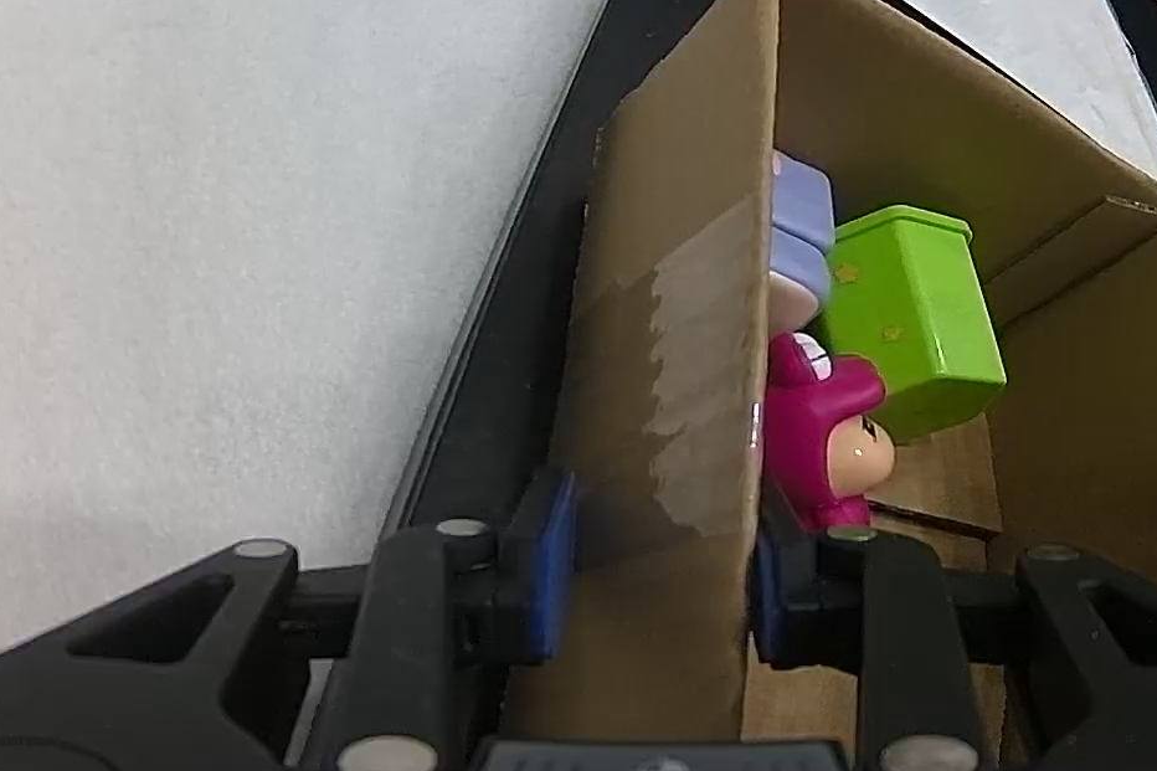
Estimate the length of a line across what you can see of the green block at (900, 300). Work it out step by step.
Actual size ~ 6.3 cm
Opposite edges: (878, 210), (932, 432)
Size in pixels = sqrt((932 - 878)**2 + (432 - 210)**2) = 228 px
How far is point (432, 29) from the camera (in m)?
0.26
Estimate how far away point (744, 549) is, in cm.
11.5
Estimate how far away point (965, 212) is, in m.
0.26
